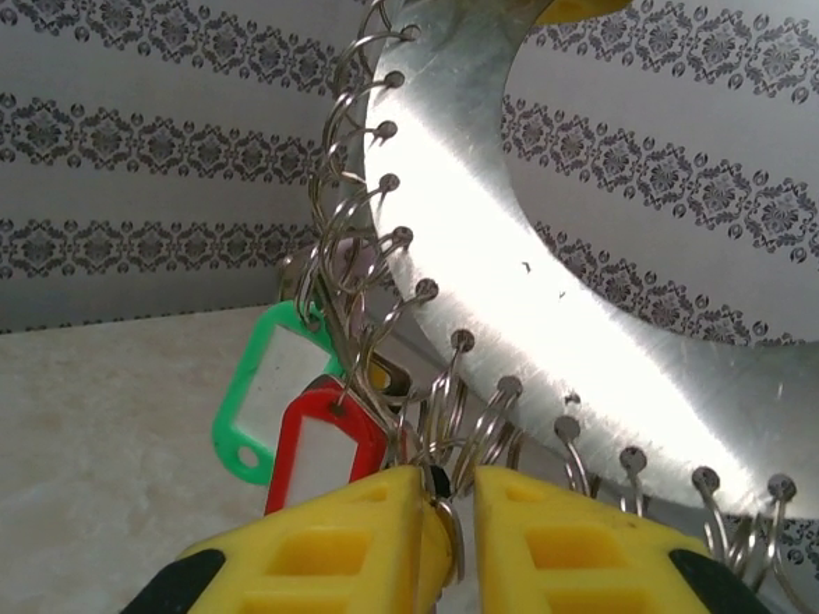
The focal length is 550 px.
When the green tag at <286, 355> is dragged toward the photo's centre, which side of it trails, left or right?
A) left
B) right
A
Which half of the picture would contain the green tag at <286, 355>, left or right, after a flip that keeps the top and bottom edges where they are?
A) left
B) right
B
